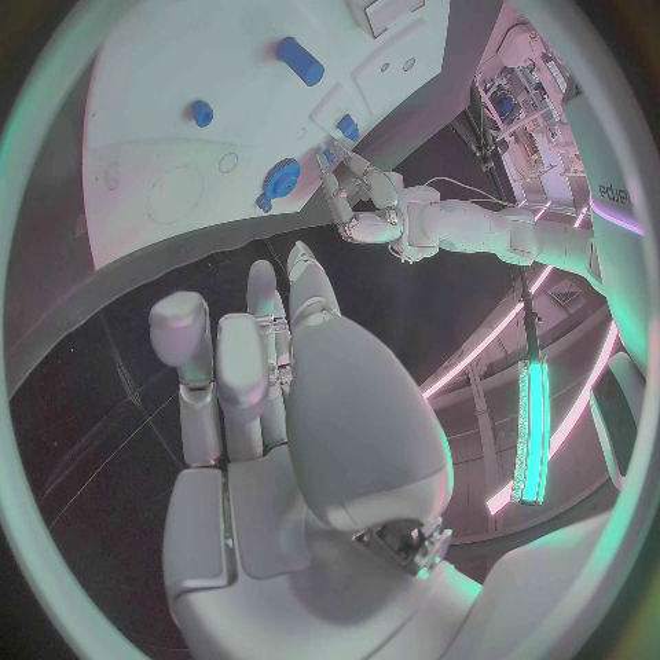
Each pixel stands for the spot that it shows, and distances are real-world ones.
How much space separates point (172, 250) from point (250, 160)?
0.461 feet

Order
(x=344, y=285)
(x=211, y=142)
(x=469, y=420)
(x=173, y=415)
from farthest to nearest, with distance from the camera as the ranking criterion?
1. (x=469, y=420)
2. (x=344, y=285)
3. (x=173, y=415)
4. (x=211, y=142)

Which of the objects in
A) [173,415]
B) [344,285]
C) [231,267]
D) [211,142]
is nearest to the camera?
[211,142]

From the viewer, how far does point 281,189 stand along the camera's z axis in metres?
0.23

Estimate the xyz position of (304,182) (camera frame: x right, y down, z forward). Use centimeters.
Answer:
(-3.8, -22.2, 30.4)

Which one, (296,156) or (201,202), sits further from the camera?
(296,156)

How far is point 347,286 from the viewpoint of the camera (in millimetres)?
970

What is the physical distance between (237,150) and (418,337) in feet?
3.40

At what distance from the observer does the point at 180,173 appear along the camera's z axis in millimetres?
118

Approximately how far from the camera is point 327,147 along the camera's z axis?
0.797 ft

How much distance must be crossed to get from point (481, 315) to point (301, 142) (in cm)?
118.9

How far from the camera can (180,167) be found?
11.2cm

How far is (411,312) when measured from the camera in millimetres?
933

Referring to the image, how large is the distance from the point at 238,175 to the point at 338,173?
10.38 inches

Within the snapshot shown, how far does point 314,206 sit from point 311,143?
24.7 cm

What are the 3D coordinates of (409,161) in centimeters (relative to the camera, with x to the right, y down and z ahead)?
(31.5, -50.5, 54.0)

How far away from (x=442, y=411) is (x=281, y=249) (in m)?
2.62

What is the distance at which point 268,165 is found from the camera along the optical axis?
0.662ft

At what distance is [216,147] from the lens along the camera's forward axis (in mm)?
126

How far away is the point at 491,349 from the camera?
1.92m

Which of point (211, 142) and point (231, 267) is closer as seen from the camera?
point (211, 142)

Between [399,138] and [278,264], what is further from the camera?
[278,264]

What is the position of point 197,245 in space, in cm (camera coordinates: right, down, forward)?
(-19.0, -10.1, 22.7)
